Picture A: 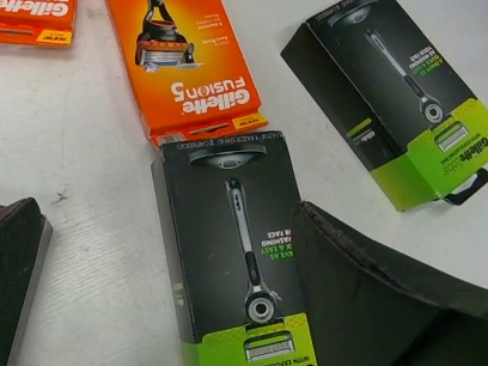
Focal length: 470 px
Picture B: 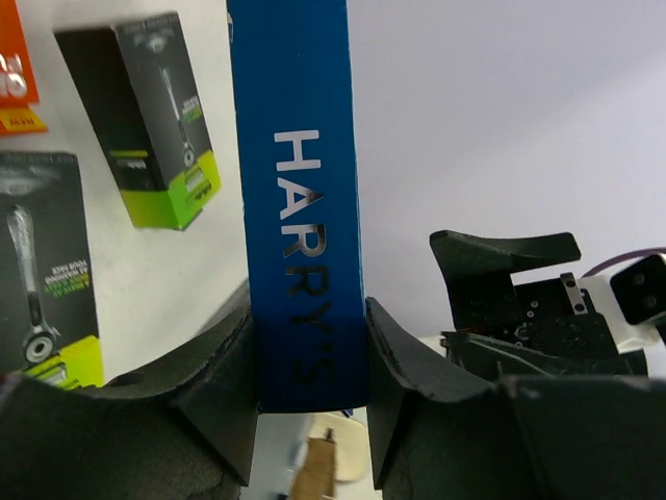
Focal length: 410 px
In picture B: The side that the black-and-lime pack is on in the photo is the left.
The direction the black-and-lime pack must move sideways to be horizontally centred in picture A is left.
